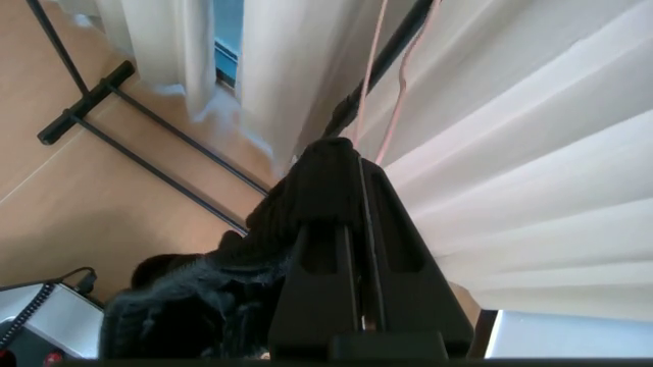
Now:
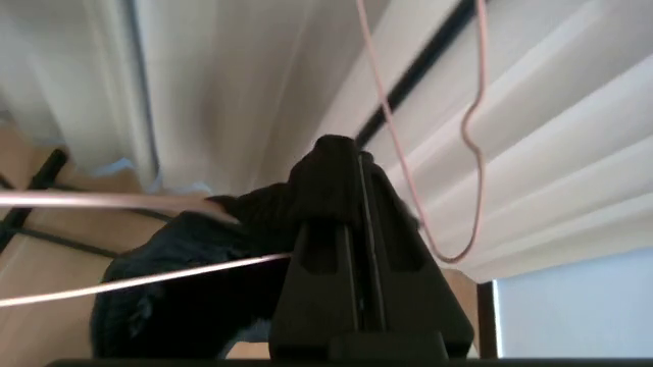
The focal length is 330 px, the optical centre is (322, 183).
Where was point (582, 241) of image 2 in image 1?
[604, 295]
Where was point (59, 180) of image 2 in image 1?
[122, 88]
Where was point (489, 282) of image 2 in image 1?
[494, 311]
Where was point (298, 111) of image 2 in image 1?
[335, 71]
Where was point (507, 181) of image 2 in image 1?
[531, 201]
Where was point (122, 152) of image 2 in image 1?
[179, 76]
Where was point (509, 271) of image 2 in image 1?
[517, 306]
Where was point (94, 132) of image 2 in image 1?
[158, 50]
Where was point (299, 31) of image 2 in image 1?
out of view
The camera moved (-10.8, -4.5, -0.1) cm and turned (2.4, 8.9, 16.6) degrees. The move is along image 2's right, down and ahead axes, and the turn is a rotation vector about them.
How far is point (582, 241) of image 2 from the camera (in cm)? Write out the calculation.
Match in image 1: (604, 295)
Lens distortion: too large to triangulate
Depth by eye ≈ 101.8 cm
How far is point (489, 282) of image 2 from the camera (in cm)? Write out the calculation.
Match in image 1: (494, 311)
Lens distortion: small
Corrected for the turn = (494, 311) rotated by (-2.4, -8.9, -16.6) degrees = (464, 273)
Disparity in x = 464 − 489 = -25 px
Pixels from centre = 464 − 322 = 142 px
Depth = (focal length × move right − pixels from centre × move ahead) ÷ disparity = (330 × (-10.8) − 142 × (-0.1)) ÷ (-25) = (-3564 − (-14.2)) ÷ (-25) = -3549.8 ÷ (-25) = 142.0 cm
